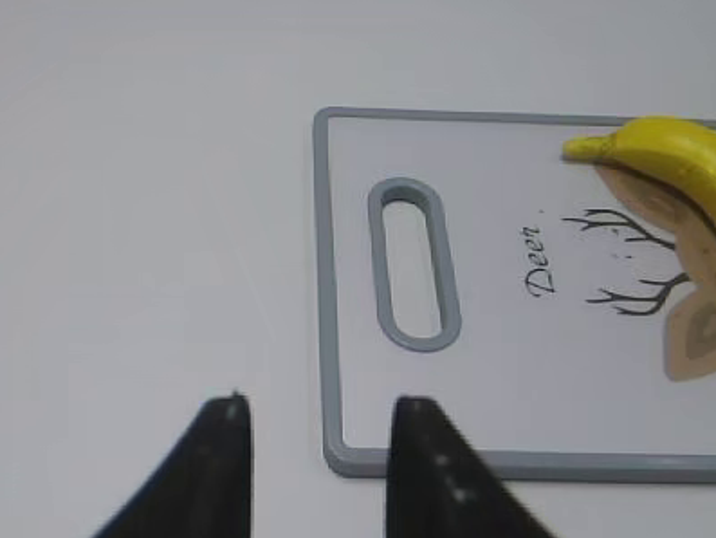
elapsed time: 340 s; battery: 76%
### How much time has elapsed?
340 s

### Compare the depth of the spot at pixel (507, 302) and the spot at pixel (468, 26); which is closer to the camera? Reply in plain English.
The spot at pixel (507, 302) is closer to the camera.

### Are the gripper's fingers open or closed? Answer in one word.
Open

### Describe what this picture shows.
A yellow banana lies on a white cutting board with a grey rim and a deer drawing, on a pale surface, with dark gripper fingers at the bottom edge.

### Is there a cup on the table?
No, there isn't.

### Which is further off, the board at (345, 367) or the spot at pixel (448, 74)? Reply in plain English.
The spot at pixel (448, 74) is further away.

